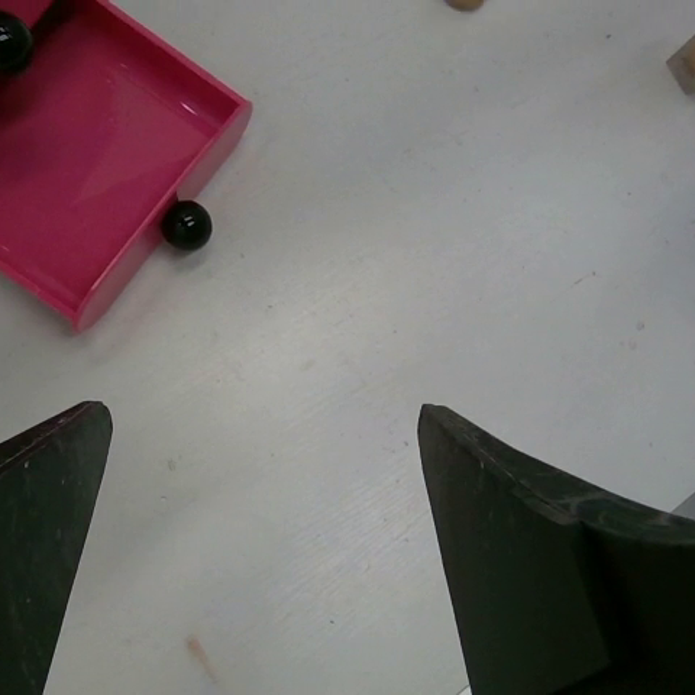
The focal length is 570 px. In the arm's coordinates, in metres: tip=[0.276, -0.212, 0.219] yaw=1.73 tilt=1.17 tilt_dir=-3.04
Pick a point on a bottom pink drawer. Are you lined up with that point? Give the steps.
Bottom pink drawer: pixel (68, 174)
Where the gripper would land if it went straight down: (228, 471)
Error right in the image ≈ -0.106 m
Error up in the image ≈ 0.180 m
Image right, in the arm's axes = (cos(yaw), sin(yaw)) = (cos(1.73), sin(1.73)) = (-0.159, 0.987)
Image up, in the arm's axes = (-sin(yaw), cos(yaw)) = (-0.987, -0.159)
Move = error right × image right + error up × image up = -0.106 × (-0.159, 0.987) + 0.180 × (-0.987, -0.159) = (-0.161, -0.133) m
Goal = tip + move = (0.276, -0.212) + (-0.161, -0.133) = (0.115, -0.345) m
Length of the move = √((-0.161)² + (-0.133)²) = 0.209 m
Lined up (within 0.02 m)? 0.209 ≥ 0.02, so no
